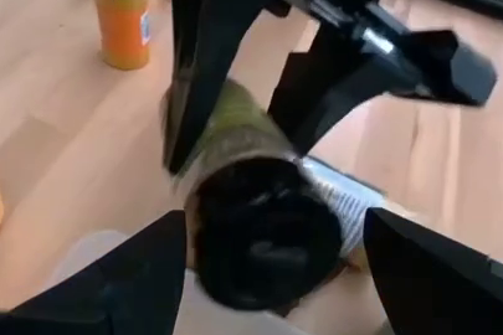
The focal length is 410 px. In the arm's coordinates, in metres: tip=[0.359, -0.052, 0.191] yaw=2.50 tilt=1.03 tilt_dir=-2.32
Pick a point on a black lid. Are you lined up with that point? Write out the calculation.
Black lid: at (263, 238)
Spot straight below the gripper: (270, 232)
Error right in the picture ≈ -0.003 m
Error up in the picture ≈ -0.003 m
Picture right, in the arm's axes = (cos(yaw), sin(yaw)) = (cos(2.50), sin(2.50)) = (-0.801, 0.598)
Picture up, in the arm's axes = (-sin(yaw), cos(yaw)) = (-0.598, -0.801)
Move = error right * picture right + error up * picture up = -0.003 * (-0.801, 0.598) + (-0.003) * (-0.598, -0.801) = (0.004, 0.001) m
Goal = tip + move = (0.359, -0.052) + (0.004, 0.001) = (0.363, -0.051) m
Distance to move = sqrt(0.004^2 + 0.001^2) = 0.004 m
Lined up (within 0.02 m)? 0.004 < 0.02, so yes
